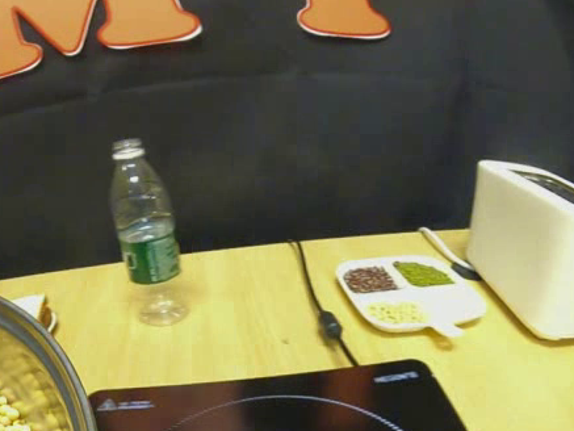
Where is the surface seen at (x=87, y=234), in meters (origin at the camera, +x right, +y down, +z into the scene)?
(-0.335, 0.028, 0.662)

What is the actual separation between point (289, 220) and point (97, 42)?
45.2cm

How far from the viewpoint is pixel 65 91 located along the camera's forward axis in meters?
0.576

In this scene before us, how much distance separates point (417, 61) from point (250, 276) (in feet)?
1.687

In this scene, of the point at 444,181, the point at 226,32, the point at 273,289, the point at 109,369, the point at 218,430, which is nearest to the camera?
the point at 218,430

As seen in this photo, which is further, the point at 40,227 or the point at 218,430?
the point at 40,227

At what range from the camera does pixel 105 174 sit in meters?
0.639

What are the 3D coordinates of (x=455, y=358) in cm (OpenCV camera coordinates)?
(17.1, 13.5, 36.4)

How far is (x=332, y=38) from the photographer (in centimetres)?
64.5

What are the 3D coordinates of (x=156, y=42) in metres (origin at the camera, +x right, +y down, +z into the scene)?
(-0.166, -0.313, 0.588)

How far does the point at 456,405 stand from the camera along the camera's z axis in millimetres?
302

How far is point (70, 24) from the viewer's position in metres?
0.538

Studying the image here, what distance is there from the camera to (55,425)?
14.1 cm

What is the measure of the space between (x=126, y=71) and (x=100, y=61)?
1.78 inches

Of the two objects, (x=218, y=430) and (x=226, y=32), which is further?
(x=226, y=32)

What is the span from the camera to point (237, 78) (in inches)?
25.22

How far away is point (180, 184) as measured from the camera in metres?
0.677

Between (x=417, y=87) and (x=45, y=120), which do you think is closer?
(x=45, y=120)

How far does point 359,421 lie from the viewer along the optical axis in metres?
0.239

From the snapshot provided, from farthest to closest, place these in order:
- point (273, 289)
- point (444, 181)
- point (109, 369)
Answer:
point (444, 181), point (273, 289), point (109, 369)

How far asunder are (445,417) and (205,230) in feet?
1.797

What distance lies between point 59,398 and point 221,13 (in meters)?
0.646

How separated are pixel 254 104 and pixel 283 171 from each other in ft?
0.435
